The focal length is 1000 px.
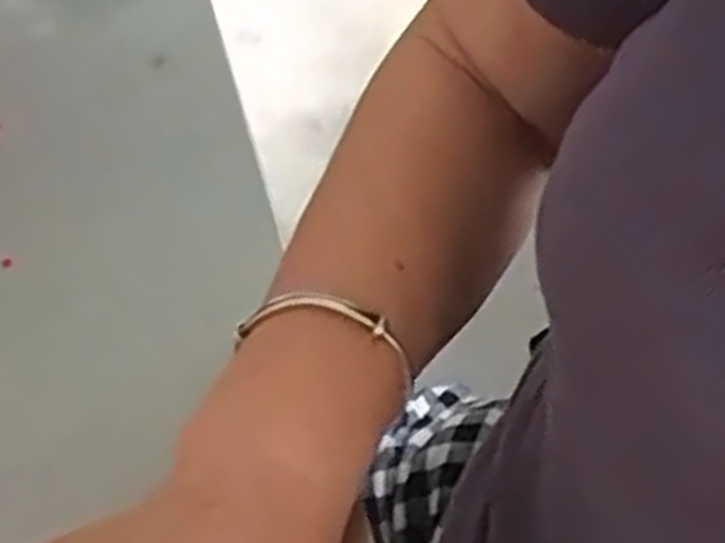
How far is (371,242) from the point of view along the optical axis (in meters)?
0.330

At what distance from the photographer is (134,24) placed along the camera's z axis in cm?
51.4

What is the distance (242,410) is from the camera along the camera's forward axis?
0.286 m

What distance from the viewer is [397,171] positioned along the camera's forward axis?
337mm

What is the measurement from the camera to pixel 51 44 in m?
0.502

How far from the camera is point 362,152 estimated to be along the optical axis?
350 mm

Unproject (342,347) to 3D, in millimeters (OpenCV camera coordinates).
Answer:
(-7, 23, 299)

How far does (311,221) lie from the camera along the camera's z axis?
0.347 meters

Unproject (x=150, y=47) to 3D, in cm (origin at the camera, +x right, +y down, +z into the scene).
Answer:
(-10.8, -11.2, 50.1)

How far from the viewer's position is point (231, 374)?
303 millimetres

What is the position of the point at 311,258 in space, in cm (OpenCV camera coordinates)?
(-1.8, -0.4, 33.5)

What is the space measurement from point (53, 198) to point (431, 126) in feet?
0.623

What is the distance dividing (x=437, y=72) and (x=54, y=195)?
19.0cm

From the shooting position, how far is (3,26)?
1.675 ft
